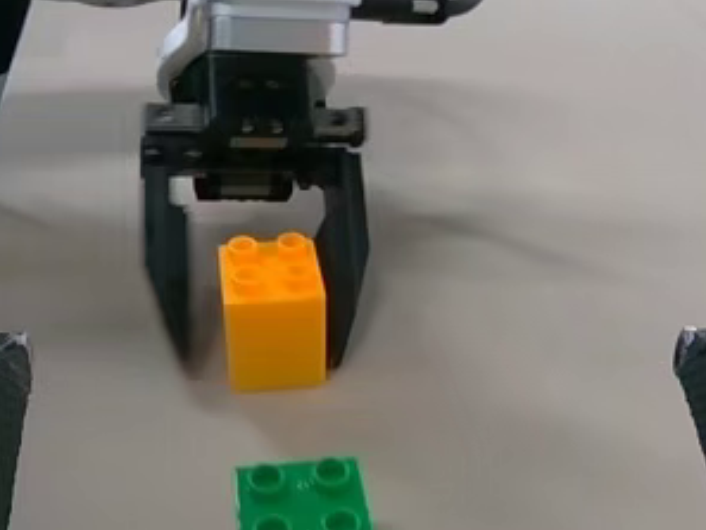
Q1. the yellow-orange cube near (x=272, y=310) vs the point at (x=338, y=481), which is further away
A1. the yellow-orange cube near (x=272, y=310)

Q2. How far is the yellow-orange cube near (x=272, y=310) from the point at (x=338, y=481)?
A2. 7.6 cm

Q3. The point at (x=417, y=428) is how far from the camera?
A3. 28.4 cm

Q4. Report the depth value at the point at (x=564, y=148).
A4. 42.2 cm

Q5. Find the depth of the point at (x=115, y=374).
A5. 29.7 cm

